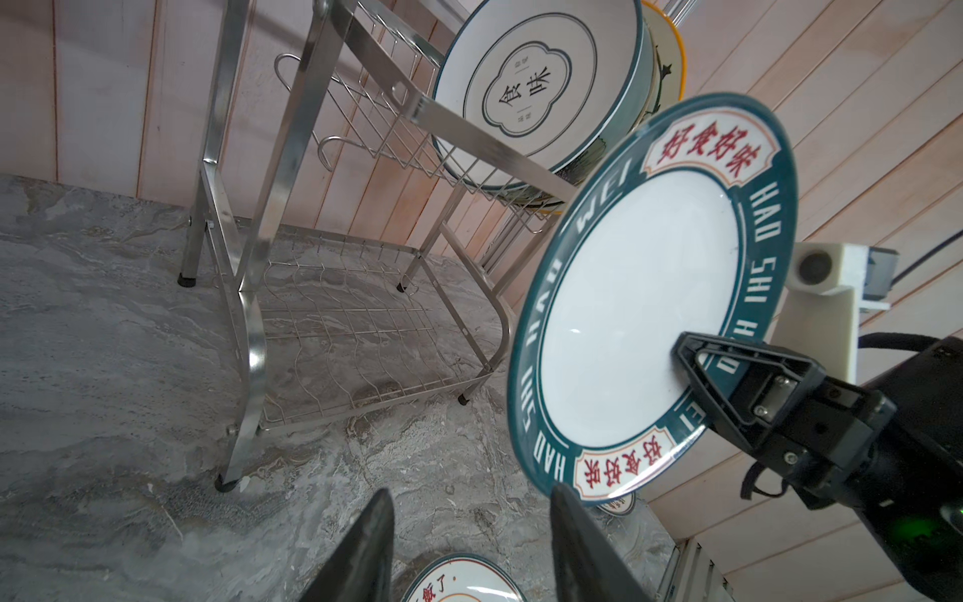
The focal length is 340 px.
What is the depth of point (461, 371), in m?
0.56
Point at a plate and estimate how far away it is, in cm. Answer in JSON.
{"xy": [667, 256], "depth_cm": 17.9}
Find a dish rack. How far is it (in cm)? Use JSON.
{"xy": [329, 299], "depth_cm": 49.3}
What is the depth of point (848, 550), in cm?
51.9
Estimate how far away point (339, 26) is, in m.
0.16
